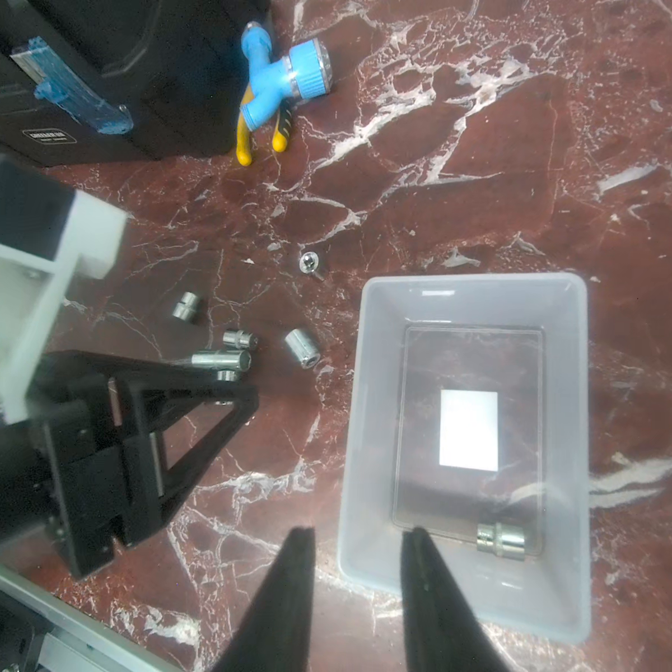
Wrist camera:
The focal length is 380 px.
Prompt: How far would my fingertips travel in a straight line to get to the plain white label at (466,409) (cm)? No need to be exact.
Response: 17 centimetres.

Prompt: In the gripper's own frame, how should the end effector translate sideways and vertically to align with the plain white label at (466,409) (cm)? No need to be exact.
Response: 7 centimetres right, 7 centimetres down.

